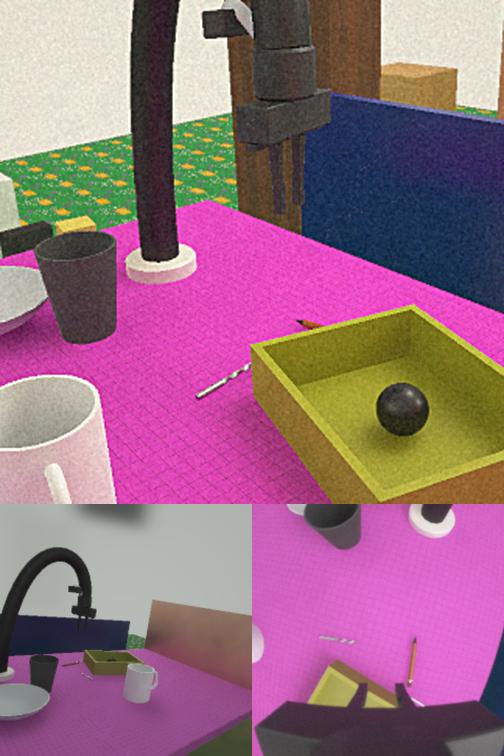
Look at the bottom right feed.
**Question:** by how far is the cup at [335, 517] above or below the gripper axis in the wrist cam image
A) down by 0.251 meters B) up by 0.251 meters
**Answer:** B)

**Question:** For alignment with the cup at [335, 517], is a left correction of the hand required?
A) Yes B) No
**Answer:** A)

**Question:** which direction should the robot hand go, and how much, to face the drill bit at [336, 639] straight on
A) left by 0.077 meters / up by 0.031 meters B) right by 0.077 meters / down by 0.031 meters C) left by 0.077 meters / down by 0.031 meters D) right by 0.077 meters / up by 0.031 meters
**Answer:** A)

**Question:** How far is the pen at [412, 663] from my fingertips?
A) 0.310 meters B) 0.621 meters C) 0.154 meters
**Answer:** C)

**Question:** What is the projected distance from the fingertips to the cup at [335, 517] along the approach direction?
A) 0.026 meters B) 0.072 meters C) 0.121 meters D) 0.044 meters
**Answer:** C)

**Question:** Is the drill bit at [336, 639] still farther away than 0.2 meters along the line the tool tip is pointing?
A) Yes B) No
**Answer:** B)

